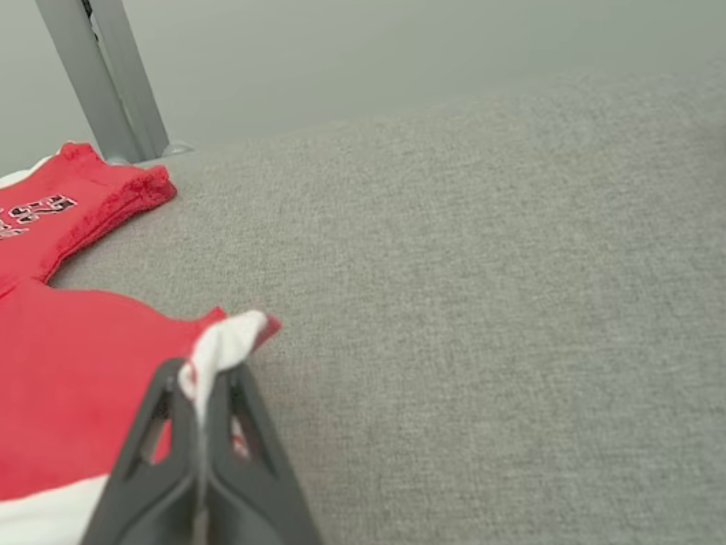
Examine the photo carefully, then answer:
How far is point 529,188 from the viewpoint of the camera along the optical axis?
29.1cm

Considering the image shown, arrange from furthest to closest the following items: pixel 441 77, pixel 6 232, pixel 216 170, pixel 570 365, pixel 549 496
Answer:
pixel 441 77 → pixel 216 170 → pixel 6 232 → pixel 570 365 → pixel 549 496

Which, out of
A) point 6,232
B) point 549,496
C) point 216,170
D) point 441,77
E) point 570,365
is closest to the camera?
point 549,496

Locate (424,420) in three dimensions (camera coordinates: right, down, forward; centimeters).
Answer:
(1.7, 4.3, 20.3)

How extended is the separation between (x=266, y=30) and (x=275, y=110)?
7.6 cm

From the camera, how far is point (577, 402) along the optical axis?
0.205 metres

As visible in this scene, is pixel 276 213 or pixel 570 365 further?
pixel 276 213

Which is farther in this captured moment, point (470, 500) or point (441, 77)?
point (441, 77)

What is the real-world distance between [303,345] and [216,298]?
0.150 feet

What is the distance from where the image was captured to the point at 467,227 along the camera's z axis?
0.903 ft

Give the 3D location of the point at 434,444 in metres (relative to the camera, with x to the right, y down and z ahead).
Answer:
(0.019, 0.048, 0.196)

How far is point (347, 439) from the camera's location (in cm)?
20.0

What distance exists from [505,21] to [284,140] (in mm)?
337

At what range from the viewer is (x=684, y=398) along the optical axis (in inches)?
8.01

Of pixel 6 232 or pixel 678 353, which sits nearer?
pixel 678 353

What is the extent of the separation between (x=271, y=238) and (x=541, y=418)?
13.2cm

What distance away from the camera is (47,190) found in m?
0.337

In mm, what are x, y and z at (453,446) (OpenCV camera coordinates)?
(24, 48, 195)

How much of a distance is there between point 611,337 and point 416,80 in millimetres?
481

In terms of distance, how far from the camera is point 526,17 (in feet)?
2.096

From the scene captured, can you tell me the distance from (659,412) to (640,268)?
5.9 centimetres

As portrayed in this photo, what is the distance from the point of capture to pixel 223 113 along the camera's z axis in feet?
2.189

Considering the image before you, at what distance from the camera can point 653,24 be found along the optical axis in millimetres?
652
